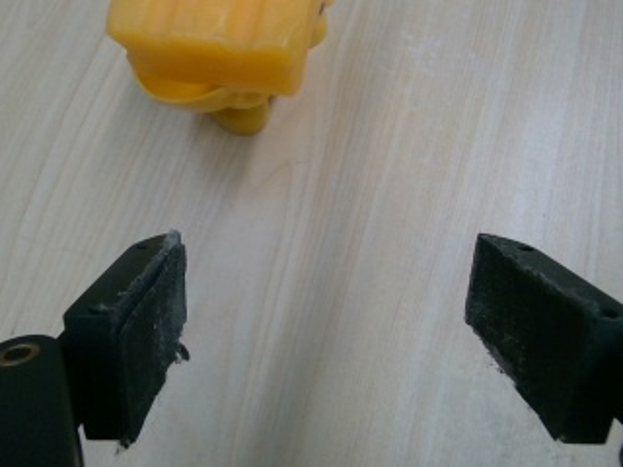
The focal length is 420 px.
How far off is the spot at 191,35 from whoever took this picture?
14 centimetres
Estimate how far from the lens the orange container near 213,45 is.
14 centimetres
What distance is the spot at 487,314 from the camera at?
10 centimetres
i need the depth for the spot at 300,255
21 centimetres
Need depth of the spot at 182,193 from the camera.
22 centimetres
